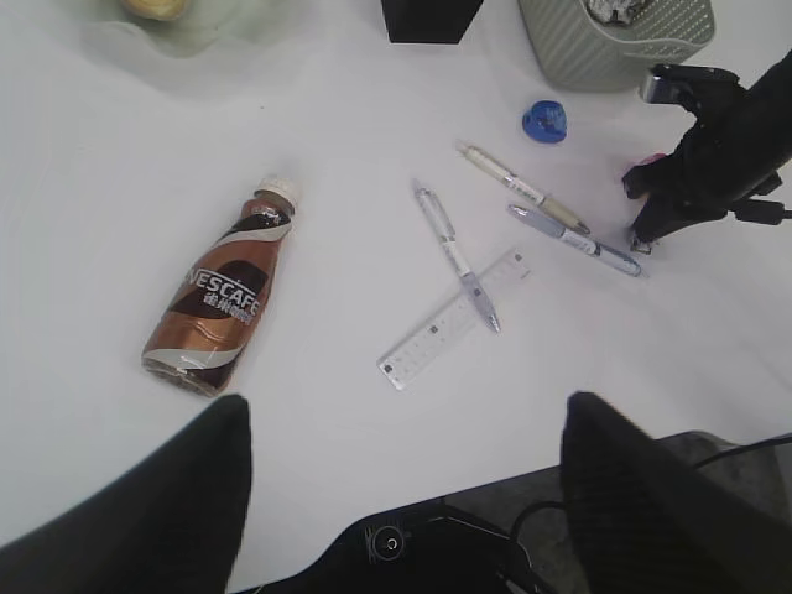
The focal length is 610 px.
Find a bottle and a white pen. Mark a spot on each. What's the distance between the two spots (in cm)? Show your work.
Bottle: pixel (196, 345), depth ≈ 38.3 cm
White pen: pixel (483, 160), depth ≈ 55.0 cm
Difference in the image plane ≈ 25.2 cm
Depth difference = 55.0 - 38.3 = 16.7 cm
Total distance = sqrt(difference in the image plane^2 + depth difference^2) = sqrt(25.2^2 + 16.7^2) = 30.2 cm
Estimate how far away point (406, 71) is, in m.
0.56
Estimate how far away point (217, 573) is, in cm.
10.0
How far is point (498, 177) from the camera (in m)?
0.55
